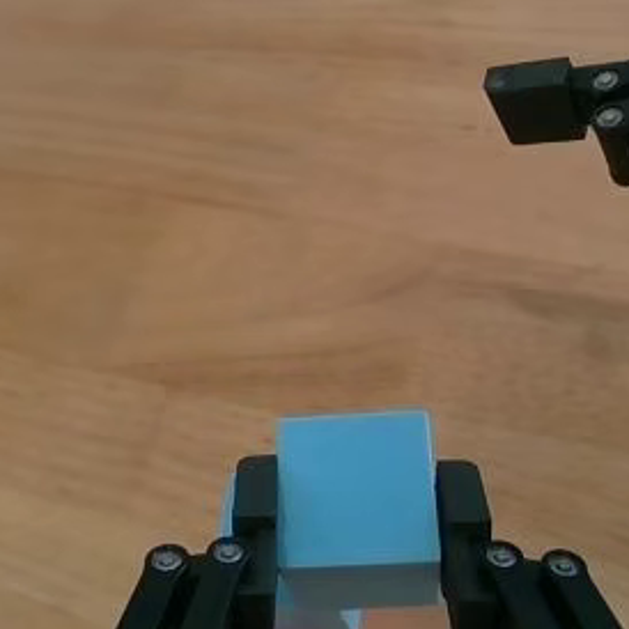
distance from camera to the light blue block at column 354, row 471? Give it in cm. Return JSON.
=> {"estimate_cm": 16.7}
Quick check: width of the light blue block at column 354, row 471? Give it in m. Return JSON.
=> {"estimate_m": 0.028}
